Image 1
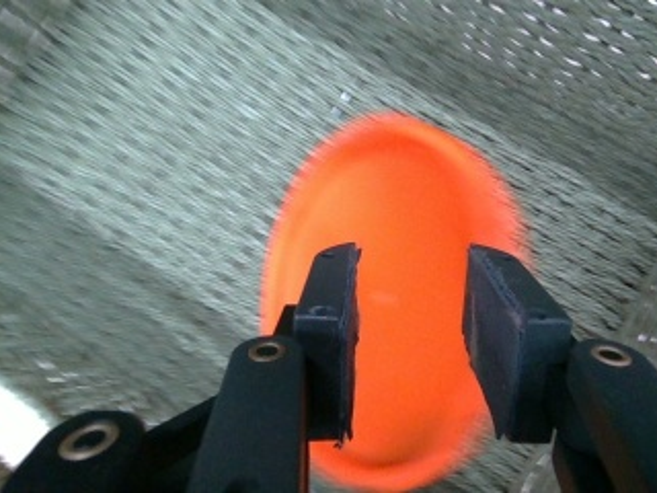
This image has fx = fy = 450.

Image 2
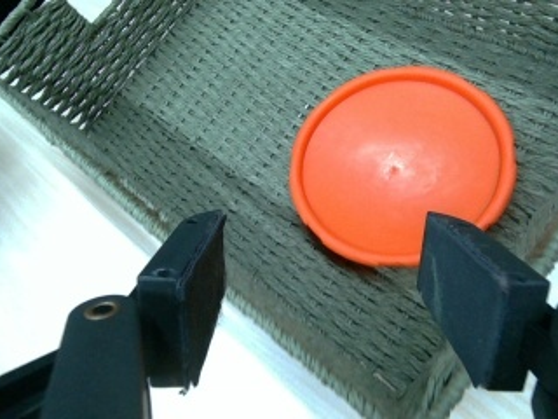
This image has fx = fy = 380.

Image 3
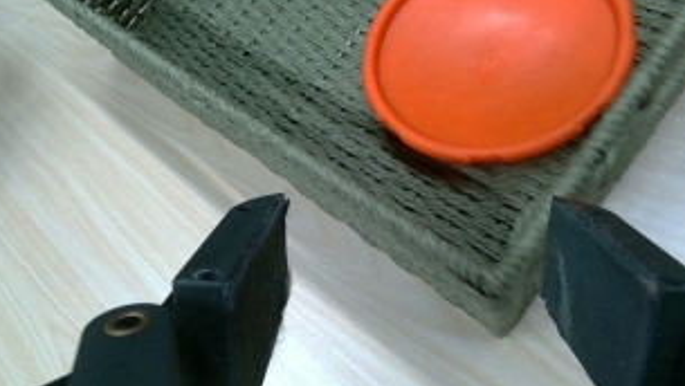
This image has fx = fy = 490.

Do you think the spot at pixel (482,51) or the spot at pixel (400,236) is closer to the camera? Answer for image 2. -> spot at pixel (400,236)
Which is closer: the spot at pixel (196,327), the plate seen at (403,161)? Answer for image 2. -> spot at pixel (196,327)
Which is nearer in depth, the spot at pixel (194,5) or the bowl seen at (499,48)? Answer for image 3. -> bowl seen at (499,48)
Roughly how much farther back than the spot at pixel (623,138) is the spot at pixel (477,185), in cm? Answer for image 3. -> 11.1
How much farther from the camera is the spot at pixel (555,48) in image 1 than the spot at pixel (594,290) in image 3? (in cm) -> 11.4
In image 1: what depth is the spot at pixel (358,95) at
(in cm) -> 25.6
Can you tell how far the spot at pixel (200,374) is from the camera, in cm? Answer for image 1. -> 25.2
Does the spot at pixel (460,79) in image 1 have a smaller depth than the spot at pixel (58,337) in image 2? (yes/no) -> yes
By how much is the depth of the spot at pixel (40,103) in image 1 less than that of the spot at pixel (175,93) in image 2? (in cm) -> 7.9
